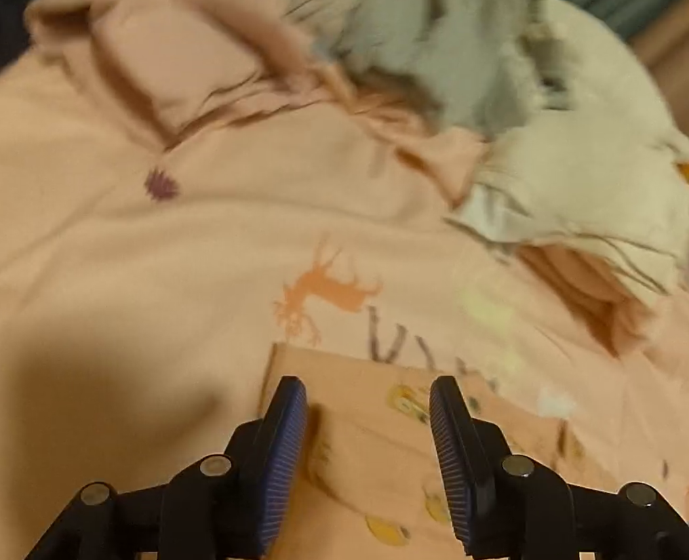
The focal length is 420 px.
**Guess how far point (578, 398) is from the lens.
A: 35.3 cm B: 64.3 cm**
A

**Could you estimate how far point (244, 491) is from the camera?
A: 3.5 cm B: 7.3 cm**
B

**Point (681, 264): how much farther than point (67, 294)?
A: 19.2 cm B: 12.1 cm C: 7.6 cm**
A

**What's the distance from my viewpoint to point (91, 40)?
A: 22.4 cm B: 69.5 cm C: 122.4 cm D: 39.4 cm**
A

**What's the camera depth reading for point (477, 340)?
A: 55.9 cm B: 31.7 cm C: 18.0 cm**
B

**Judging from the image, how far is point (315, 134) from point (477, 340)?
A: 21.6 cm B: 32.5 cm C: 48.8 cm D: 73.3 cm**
A

